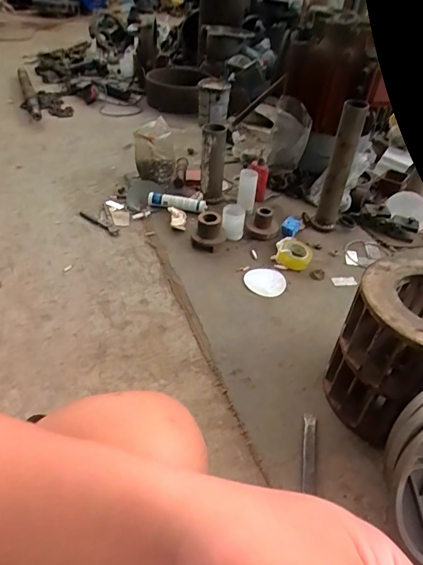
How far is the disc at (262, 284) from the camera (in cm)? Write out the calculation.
Opposite edges: (243, 279), (286, 286)
True size ≈ 13.8 cm
Apparent size = √((286 - 243)² + (286 - 279)²) = 44 px
Focal length ≈ 410 px
Distance from the camera = focal length × true size / apparent size = 410 × 13.8 / 44 = 128.6 cm
